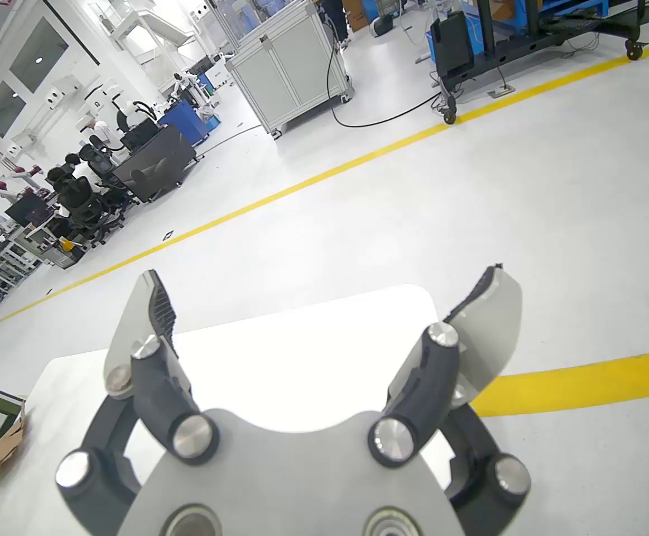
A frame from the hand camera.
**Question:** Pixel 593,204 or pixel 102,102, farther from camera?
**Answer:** pixel 102,102

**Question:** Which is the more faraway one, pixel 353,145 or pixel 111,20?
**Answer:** pixel 111,20

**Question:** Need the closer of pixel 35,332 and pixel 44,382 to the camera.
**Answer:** pixel 44,382

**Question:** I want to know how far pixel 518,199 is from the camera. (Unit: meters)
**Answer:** 1.04 meters

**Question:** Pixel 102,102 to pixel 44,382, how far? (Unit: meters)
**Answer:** 2.84 meters

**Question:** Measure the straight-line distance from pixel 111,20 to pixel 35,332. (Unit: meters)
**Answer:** 6.11 meters

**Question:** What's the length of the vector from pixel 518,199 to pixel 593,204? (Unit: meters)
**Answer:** 0.23 meters

